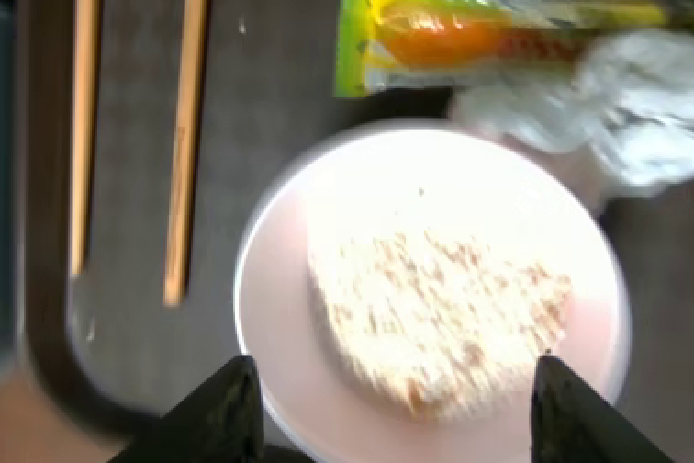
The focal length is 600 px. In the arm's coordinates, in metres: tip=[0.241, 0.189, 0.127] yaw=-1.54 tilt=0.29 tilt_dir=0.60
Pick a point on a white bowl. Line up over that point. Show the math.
White bowl: pixel (421, 462)
Going straight down, the gripper lands at: (444, 230)
Offset right in the image ~ -0.004 m
Offset up in the image ~ -0.077 m
Image right, in the arm's axes = (cos(yaw), sin(yaw)) = (cos(-1.54), sin(-1.54)) = (0.031, -1.000)
Image up, in the arm's axes = (-sin(yaw), cos(yaw)) = (1.000, 0.031)
Move = offset right * image right + offset up * image up = -0.004 * (0.031, -1.000) + (-0.077) * (1.000, 0.031) = (-0.077, 0.002) m
Target = tip + move = (0.241, 0.189) + (-0.077, 0.002) = (0.164, 0.191) m
Distance to move = sqrt((-0.077)**2 + 0.002**2) = 0.077 m
Already lined up (within 0.02 m)? 0.077 >= 0.02, so no
